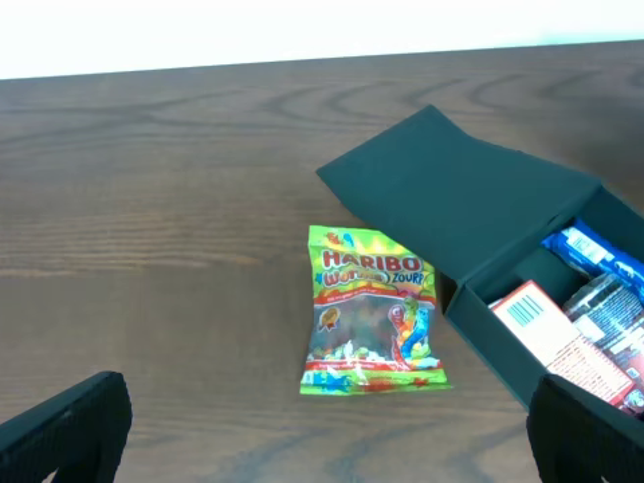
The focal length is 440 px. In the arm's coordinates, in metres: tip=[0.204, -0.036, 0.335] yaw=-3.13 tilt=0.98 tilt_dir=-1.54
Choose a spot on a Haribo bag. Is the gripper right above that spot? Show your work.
Haribo bag: at (373, 281)
Spot straight below the gripper: (331, 470)
Error right in the picture ≈ 0.042 m
Error up in the picture ≈ 0.172 m
Picture right, in the arm's axes = (cos(yaw), sin(yaw)) = (cos(-3.13), sin(-3.13)) = (-1.000, -0.012)
Picture up, in the arm's axes = (-sin(yaw), cos(yaw)) = (0.012, -1.000)
Move = error right × picture right + error up × picture up = 0.042 × (-1.000, -0.012) + 0.172 × (0.012, -1.000) = (-0.040, -0.173) m
Target = tip + move = (0.204, -0.036) + (-0.040, -0.173) = (0.164, -0.209) m
Length of the move = √((-0.040)² + (-0.173)²) = 0.178 m
Lined up (within 0.02 m)? 0.178 ≥ 0.02, so no
